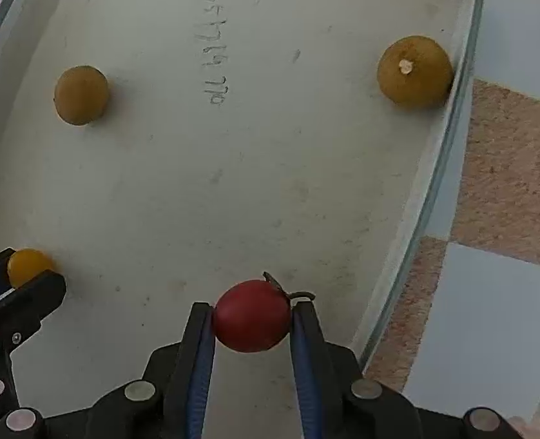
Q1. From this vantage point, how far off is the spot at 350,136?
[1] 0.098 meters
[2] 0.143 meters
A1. 2

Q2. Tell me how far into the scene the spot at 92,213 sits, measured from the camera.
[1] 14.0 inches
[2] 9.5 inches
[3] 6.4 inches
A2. 3

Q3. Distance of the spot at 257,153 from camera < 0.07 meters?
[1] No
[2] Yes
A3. 1

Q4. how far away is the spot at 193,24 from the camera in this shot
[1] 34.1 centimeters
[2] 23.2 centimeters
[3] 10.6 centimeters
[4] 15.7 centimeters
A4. 4

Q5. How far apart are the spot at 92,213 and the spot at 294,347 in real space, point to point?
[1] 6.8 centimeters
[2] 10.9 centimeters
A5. 2

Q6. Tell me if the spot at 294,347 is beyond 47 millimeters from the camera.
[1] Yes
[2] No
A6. 1

